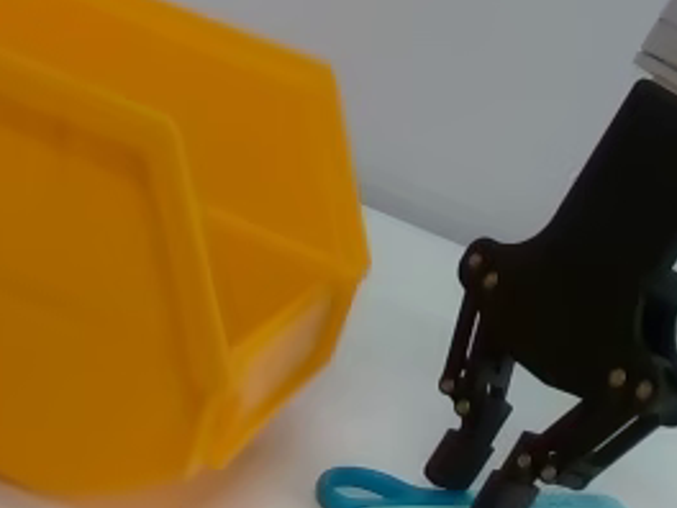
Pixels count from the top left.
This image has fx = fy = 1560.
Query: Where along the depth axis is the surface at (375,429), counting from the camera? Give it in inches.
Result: 21.7 inches
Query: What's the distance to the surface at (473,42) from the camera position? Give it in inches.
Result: 31.9 inches
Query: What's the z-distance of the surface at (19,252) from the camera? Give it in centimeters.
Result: 41.0 centimeters
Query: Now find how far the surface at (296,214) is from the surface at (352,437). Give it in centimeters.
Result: 8.2 centimeters
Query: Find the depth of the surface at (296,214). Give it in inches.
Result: 20.3 inches
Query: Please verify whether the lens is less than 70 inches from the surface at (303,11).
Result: yes
